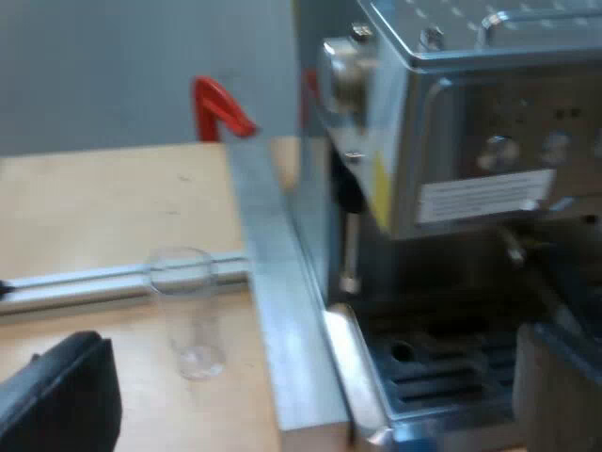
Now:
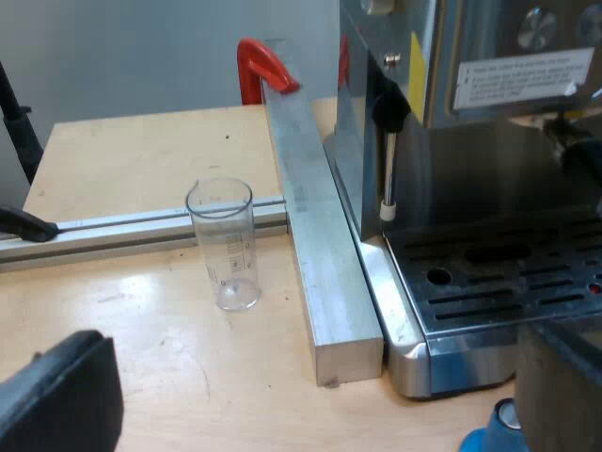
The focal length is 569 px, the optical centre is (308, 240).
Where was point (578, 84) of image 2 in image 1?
[538, 200]
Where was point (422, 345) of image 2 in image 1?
[388, 431]
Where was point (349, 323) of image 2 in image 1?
[314, 405]
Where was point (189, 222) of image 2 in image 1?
[146, 283]
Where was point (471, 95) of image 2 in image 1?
[434, 211]
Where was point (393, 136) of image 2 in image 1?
[355, 217]
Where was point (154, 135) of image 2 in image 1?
[111, 178]
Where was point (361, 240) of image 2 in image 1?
[325, 307]
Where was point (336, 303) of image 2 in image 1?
[299, 381]
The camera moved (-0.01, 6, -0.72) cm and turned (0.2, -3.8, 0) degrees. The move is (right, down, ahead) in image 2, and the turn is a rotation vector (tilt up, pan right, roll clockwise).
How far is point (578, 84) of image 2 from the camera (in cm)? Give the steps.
Match in image 1: (538, 200)
Lens distortion: small
Without the rotation = (538, 200) rotated by (-0.2, 3.8, 0) degrees = (583, 201)
Shift in y = 201 − 84 = 117 px
Pixels from centre = 201 − 240 = -39 px
Depth = (focal length × move down − pixels from centre × move ahead) / shift = (569 × 6 − (-39) × (-0.72)) / 117 = (3414 − 28.08) / 117 = 3385.92 / 117 = 28.9 cm
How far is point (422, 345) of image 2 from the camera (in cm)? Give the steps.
Match in image 1: (388, 431)
Lens distortion: small
Without the rotation = (388, 431) rotated by (-0.2, 3.8, 0) degrees = (427, 435)
Shift in y = 435 − 345 = 90 px
Pixels from centre = 435 − 240 = 195 px
Depth = (focal length × move down − pixels from centre × move ahead) / shift = (569 × 6 − 195 × (-0.72)) / 90 = (3414 − (-140.4)) / 90 = 3554.4 / 90 = 39.5 cm
